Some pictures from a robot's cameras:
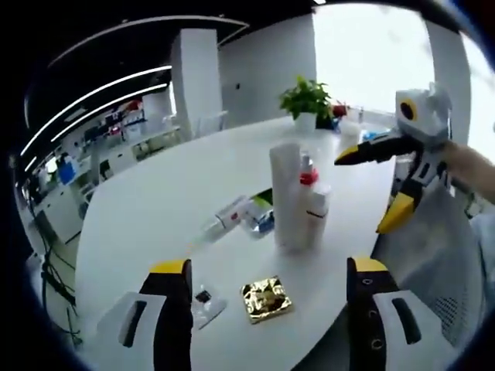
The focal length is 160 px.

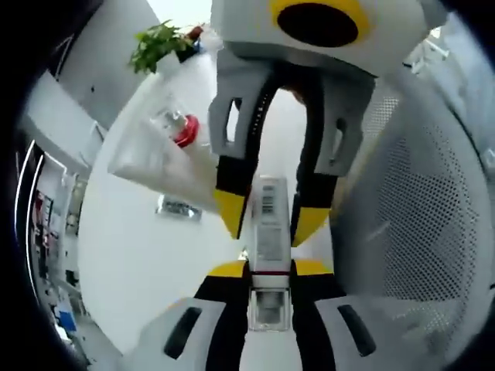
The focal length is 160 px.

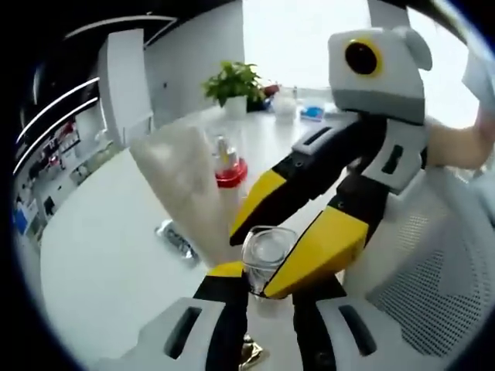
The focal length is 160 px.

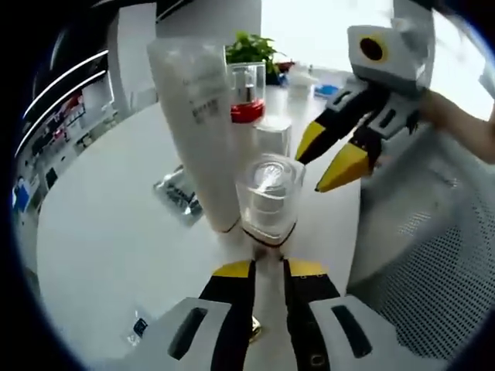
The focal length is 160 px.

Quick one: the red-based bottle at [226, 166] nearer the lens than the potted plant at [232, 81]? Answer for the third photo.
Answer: yes
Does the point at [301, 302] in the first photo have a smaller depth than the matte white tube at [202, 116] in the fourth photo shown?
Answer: no
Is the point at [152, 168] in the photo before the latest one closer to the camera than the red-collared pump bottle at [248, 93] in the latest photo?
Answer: yes
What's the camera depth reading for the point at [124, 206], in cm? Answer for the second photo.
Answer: 32.3 centimeters
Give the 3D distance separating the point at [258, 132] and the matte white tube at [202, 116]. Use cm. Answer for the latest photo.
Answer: 4.4 centimeters
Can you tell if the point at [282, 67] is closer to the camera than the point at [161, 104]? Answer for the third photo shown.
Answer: yes
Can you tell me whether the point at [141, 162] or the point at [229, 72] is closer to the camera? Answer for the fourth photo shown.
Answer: the point at [229, 72]
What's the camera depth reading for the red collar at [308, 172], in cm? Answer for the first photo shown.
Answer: 22.7 centimeters
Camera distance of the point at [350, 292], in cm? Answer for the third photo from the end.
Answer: 16.2 centimeters
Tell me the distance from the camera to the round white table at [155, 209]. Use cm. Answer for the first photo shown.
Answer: 39.1 centimeters
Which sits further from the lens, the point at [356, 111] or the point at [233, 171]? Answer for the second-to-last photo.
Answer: the point at [233, 171]
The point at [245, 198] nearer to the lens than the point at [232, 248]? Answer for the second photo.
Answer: yes
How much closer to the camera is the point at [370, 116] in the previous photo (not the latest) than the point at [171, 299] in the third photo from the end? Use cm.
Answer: 11.9 centimeters
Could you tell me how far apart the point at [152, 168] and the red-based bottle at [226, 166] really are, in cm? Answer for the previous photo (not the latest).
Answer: 7.3 centimeters
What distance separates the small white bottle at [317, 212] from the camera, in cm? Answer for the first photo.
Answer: 22.1 centimeters
